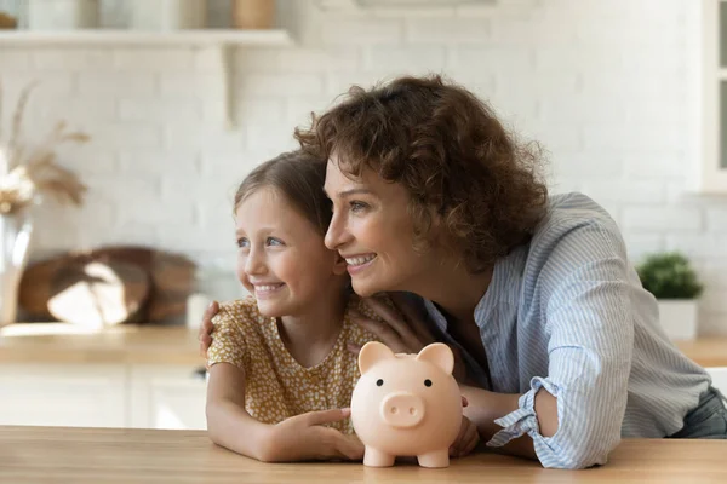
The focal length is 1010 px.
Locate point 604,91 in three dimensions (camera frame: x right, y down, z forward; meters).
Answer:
(0.79, -0.50, 3.33)

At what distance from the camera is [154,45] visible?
3.45m

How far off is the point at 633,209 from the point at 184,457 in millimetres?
2456

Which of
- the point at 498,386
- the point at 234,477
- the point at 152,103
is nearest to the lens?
the point at 234,477

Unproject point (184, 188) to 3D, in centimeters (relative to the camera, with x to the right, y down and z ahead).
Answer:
(-61, -18, 345)

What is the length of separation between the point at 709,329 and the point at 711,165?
54cm

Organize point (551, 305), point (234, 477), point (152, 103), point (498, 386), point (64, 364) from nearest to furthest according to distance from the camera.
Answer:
point (234, 477), point (551, 305), point (498, 386), point (64, 364), point (152, 103)

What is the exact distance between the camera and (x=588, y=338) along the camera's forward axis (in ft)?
3.83

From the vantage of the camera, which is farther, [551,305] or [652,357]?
[652,357]

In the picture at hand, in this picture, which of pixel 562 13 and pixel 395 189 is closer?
pixel 395 189

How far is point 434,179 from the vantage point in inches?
52.2

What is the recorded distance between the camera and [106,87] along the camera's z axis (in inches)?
136

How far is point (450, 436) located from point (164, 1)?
2492 millimetres

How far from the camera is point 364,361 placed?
112cm

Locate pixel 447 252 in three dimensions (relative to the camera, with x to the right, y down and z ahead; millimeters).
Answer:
(117, 14, 1404)

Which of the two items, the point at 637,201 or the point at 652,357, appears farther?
the point at 637,201

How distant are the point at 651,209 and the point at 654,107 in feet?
1.11

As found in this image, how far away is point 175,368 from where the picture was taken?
287 centimetres

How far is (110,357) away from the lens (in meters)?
2.85

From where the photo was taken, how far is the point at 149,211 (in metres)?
3.46

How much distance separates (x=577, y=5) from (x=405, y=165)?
7.27ft

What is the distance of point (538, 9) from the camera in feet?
10.9

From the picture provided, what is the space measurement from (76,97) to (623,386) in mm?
2719
